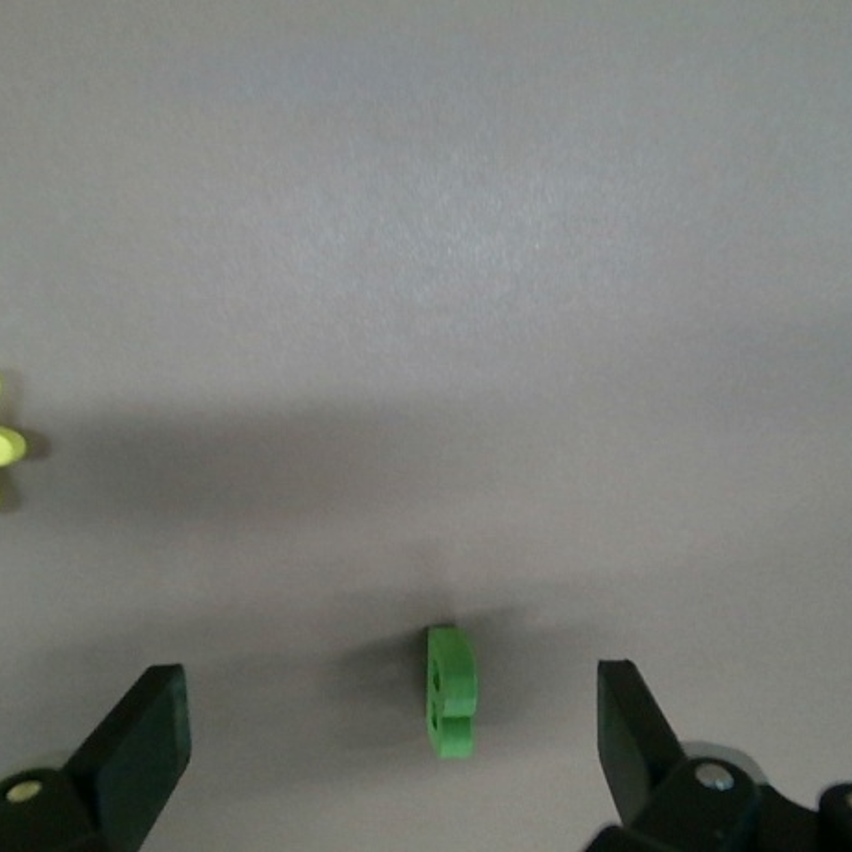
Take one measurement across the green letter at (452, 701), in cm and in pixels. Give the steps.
True span ≈ 3.0 cm
Opposite edges: (452, 626), (452, 758)
Span in the image = 758 - 626 = 132 px
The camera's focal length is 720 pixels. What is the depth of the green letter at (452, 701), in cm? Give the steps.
Depth = focal length × true span / span in the image = 720 × 3.0 / 132 = 16.4 cm
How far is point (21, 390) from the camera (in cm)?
16.4
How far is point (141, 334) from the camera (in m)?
0.167
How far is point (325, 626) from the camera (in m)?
0.181
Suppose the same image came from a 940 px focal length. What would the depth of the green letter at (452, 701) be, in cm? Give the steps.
Depth = focal length × true span / span in the image = 940 × 3.0 / 132 = 21.4 cm
